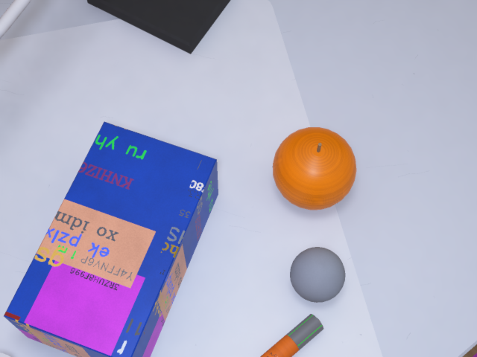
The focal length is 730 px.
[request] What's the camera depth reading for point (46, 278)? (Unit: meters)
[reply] about 0.476 metres
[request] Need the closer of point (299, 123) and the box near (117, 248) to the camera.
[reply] the box near (117, 248)
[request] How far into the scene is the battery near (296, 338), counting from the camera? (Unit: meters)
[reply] about 0.510 metres
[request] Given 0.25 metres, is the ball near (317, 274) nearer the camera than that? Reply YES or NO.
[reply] NO
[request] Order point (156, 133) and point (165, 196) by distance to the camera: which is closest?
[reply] point (165, 196)
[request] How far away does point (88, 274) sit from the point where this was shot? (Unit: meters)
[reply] about 0.478 metres
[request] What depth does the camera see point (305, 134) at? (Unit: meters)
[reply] about 0.533 metres
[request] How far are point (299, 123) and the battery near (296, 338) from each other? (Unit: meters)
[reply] about 0.183 metres
